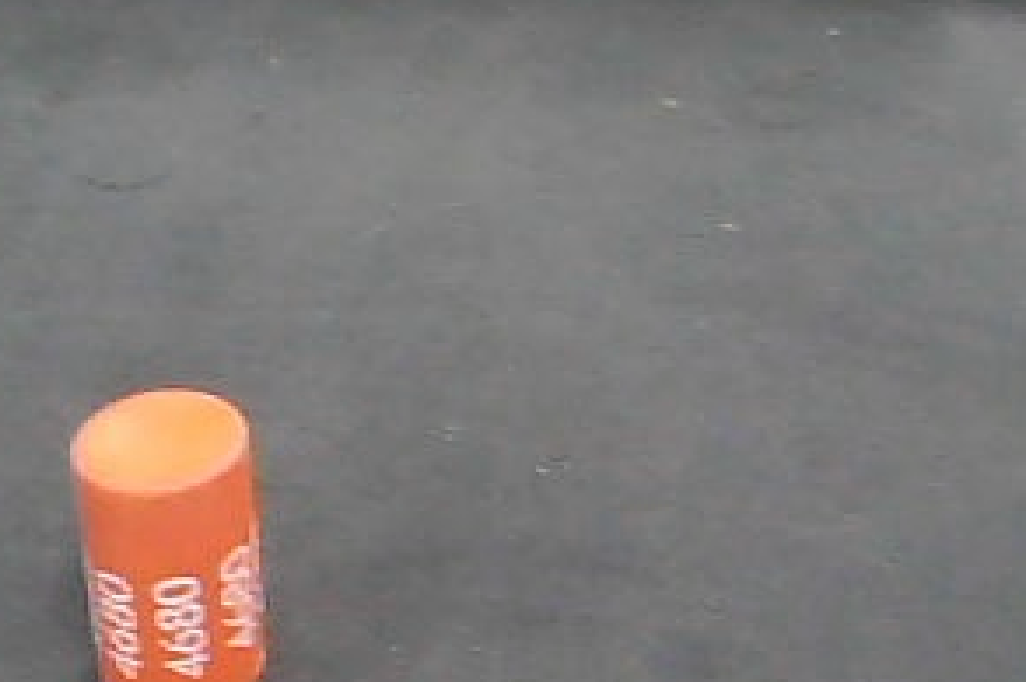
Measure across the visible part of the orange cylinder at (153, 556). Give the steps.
Real size: about 4.3 cm
Opposite edges: (86, 564), (257, 544)
Apparent size = sqrt((257 - 86)^2 + (564 - 544)^2) = 172 px
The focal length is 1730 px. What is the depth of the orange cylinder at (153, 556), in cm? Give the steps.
Depth = focal length * real size / apparent size = 1730 * 4.3 / 172 = 43.2 cm
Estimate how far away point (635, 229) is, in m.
0.703
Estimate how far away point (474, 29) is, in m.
0.869
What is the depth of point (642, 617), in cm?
50.3
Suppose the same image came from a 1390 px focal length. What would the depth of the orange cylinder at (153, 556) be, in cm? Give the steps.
Depth = focal length * real size / apparent size = 1390 * 4.3 / 172 = 34.8 cm
